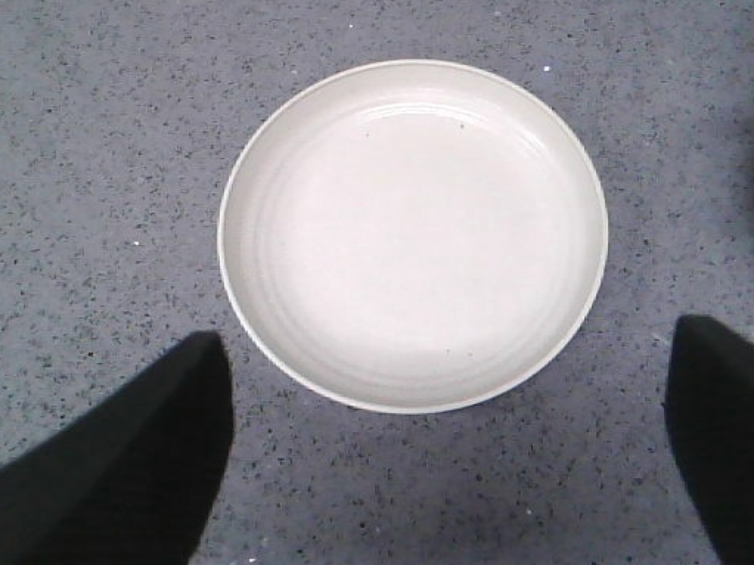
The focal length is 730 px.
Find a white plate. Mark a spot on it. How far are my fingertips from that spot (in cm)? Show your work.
Where the fingertips would meet: at (449, 373), depth ≈ 12.0 cm
White plate: at (413, 227), depth ≈ 38.5 cm
Ahead = object depth - fingertip depth = 38.5 - 12.0 = 26.5 cm
Right of the fingertips ≈ -1.8 cm
Down from the fingertips ≈ -1.0 cm
Total distance = sqrt(ahead^2 + right^2 + down^2) = sqrt(26.5^2 + (-1.8)^2 + (-1.0)^2) = 26.6 cm
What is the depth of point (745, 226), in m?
0.399
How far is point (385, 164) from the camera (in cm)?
40.2
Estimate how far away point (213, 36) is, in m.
0.454
